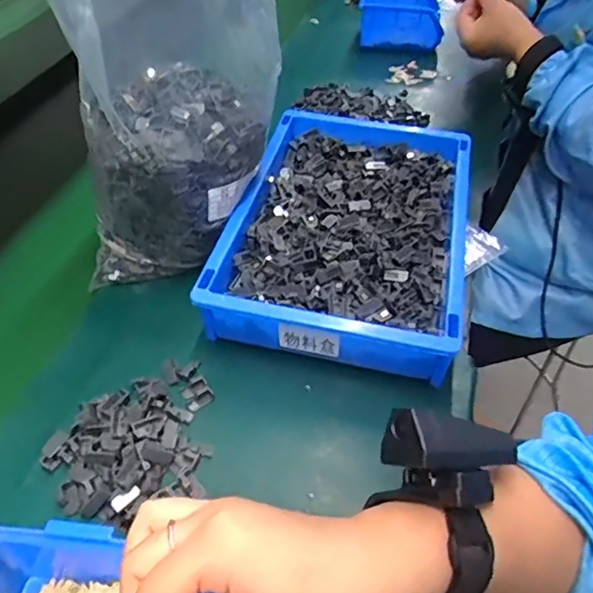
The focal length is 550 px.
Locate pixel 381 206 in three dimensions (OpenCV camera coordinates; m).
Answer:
(0.085, -0.090, 0.549)

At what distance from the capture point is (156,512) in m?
0.269

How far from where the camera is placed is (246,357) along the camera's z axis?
1.530ft

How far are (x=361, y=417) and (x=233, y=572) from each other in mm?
242

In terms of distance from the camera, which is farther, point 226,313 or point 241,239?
point 241,239

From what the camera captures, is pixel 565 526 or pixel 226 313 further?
pixel 226 313

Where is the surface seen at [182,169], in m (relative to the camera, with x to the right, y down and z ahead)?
(-0.090, -0.101, 0.433)

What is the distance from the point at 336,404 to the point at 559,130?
0.389 metres

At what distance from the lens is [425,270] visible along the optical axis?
0.488m

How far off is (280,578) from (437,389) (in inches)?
10.18

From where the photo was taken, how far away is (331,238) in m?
0.511

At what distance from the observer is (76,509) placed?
0.377 metres

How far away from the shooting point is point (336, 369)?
0.458 m

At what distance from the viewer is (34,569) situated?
343mm

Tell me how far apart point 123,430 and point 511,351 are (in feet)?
2.152

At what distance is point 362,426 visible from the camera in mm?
448

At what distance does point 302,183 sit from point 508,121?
1.259 feet

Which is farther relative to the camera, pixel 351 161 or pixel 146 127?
pixel 351 161

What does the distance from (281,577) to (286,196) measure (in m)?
0.402

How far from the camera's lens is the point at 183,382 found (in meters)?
0.450

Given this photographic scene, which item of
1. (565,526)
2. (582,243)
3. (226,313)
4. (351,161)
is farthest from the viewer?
(582,243)

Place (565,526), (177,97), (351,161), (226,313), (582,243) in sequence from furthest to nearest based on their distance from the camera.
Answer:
(582,243) → (351,161) → (177,97) → (226,313) → (565,526)

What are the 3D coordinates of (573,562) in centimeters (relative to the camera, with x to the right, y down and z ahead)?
(14.5, 13.9, 28.7)
